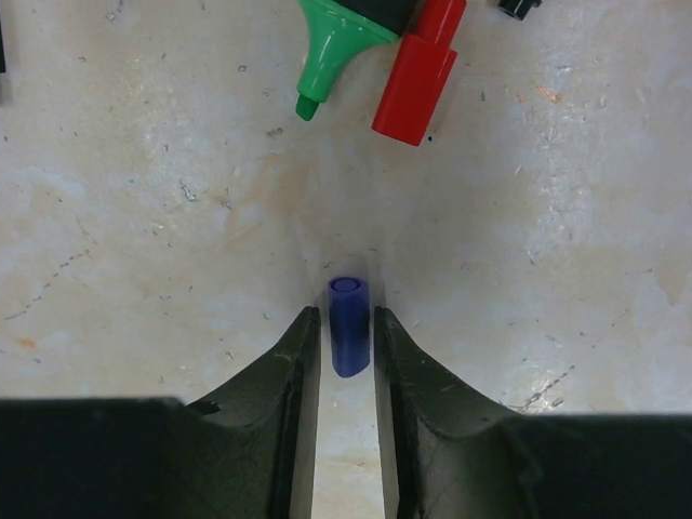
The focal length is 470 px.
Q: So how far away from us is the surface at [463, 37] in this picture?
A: 11.4cm
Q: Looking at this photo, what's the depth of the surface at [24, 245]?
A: 15.3cm
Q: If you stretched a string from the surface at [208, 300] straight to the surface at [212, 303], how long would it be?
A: 0.2cm
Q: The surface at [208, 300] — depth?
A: 15.5cm
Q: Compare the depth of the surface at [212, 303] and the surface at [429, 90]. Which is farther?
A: the surface at [212, 303]
